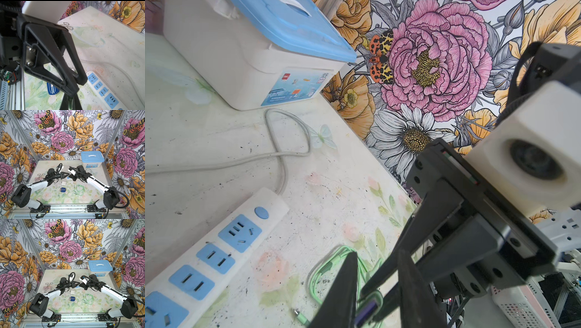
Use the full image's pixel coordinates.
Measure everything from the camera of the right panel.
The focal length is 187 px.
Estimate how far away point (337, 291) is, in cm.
6.9
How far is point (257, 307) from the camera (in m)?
0.225
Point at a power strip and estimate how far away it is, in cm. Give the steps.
Pixel: (206, 256)
Opposite edges: (188, 249), (223, 290)
Size in pixels = √((223 - 188)² + (290 - 249)²) = 54 px
True size ≈ 5.3 cm
Distance = focal length · true size / size in pixels = 187 · 5.3 / 54 = 18.4 cm
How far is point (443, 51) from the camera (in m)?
0.578
